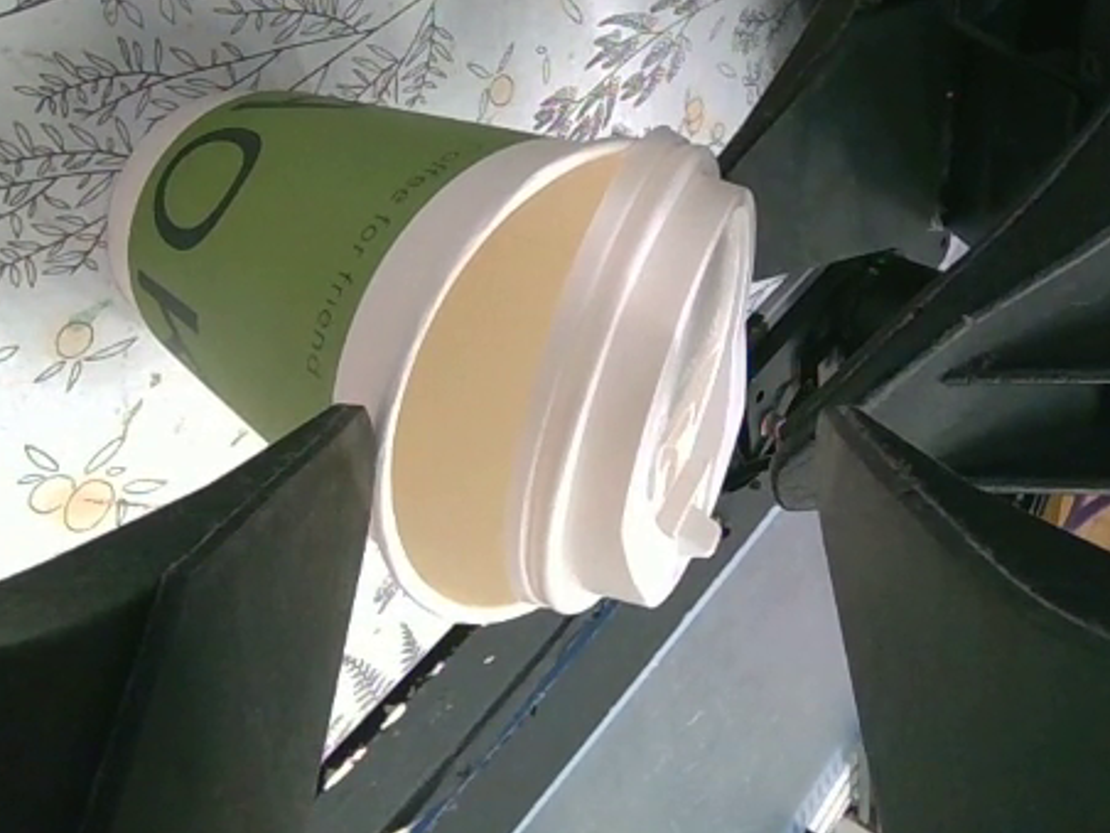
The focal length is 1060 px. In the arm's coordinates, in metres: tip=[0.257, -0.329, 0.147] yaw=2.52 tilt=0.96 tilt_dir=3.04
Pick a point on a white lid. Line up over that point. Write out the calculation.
White lid: at (642, 379)
Where the gripper would land: (571, 401)
Gap right in the image ≈ 0.008 m
Gap up in the image ≈ 0.002 m
Image right, in the arm's axes = (cos(yaw), sin(yaw)) = (cos(2.52), sin(2.52)) = (-0.813, 0.582)
Image up, in the arm's axes = (-sin(yaw), cos(yaw)) = (-0.582, -0.813)
Move = gap right * image right + gap up * image up = 0.008 * (-0.813, 0.582) + 0.002 * (-0.582, -0.813) = (-0.008, 0.003) m
New position = tip + move = (0.257, -0.329) + (-0.008, 0.003) = (0.249, -0.326) m
Length of the move = sqrt((-0.008)^2 + 0.003^2) = 0.009 m
Lined up before the move (within 0.02 m)? 0.009 < 0.02, so yes
